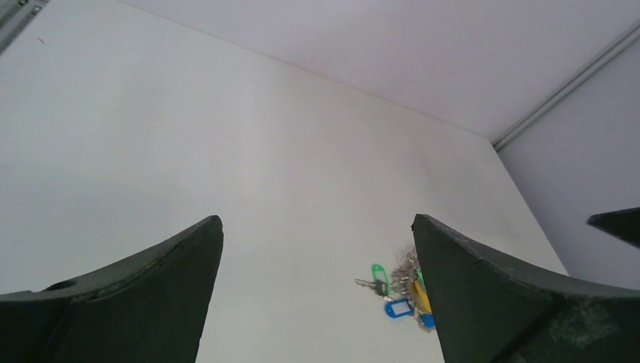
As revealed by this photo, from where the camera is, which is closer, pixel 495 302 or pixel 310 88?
pixel 495 302

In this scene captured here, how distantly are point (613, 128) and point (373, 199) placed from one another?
0.658 meters

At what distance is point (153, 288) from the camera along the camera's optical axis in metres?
0.088

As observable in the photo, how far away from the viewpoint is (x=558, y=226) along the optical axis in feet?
2.774

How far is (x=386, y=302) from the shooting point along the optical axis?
46.8cm

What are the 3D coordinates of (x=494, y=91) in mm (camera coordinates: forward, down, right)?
(873, -251, 465)

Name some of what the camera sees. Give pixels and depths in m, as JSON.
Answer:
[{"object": "keys", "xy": [380, 277], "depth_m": 0.489}]

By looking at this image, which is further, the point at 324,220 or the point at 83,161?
the point at 324,220

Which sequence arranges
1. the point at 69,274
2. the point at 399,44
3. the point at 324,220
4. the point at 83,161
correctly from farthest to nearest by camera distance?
the point at 399,44, the point at 324,220, the point at 83,161, the point at 69,274

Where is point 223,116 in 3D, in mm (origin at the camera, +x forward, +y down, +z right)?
(541, -113, -165)

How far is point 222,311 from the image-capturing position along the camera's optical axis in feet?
1.177

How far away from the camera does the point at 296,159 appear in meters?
0.559

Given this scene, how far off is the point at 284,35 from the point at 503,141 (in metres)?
0.745

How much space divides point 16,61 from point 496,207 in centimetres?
92.4

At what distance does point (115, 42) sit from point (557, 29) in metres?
0.916

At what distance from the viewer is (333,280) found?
0.448m

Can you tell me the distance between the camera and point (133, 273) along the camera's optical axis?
0.083m

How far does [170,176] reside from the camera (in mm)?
428
